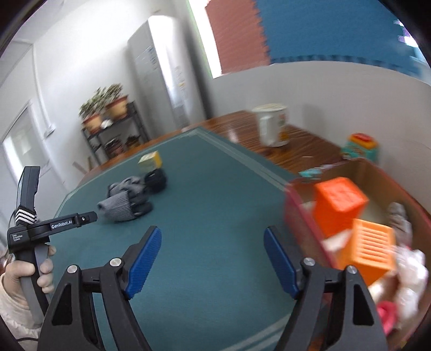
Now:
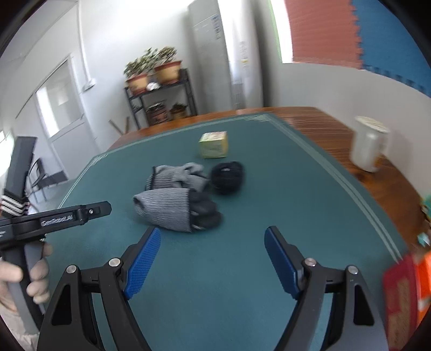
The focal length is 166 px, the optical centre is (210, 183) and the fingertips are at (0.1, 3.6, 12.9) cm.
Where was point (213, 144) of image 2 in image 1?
[148, 162]
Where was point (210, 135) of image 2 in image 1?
[146, 156]
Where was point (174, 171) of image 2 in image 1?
[120, 184]
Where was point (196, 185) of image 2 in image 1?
[136, 190]
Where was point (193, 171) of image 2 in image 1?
[132, 181]
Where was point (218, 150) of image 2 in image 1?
[152, 165]
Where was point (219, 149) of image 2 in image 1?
[153, 165]
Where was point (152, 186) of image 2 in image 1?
[109, 197]
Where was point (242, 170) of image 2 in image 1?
[163, 172]
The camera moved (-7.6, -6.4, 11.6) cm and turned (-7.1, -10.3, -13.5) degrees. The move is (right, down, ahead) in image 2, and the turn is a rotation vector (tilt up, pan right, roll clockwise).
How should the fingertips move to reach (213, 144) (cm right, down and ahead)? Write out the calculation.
Match in image 1: (148, 162)
Lens distortion: too large to triangulate
Depth ≈ 33.8 cm
Right of the camera ≈ 0.7 cm
Down from the camera ≈ -8.1 cm
Offset = (right, down, depth) − fingertips = (0.7, -8.1, 33.8) − (0.1, 3.6, 12.9) = (0.6, -11.7, 20.9) cm
Between the fingers? no
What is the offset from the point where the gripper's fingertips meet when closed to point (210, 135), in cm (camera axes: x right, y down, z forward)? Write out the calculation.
Match in image 1: (146, 156)
Lens distortion: too large to triangulate
Depth ≈ 35.2 cm
Right of the camera ≈ 0.1 cm
Down from the camera ≈ -10.3 cm
Offset = (right, down, depth) − fingertips = (0.1, -10.3, 35.2) − (0.1, 3.6, 12.9) = (0.0, -13.9, 22.3) cm
Between the fingers? no
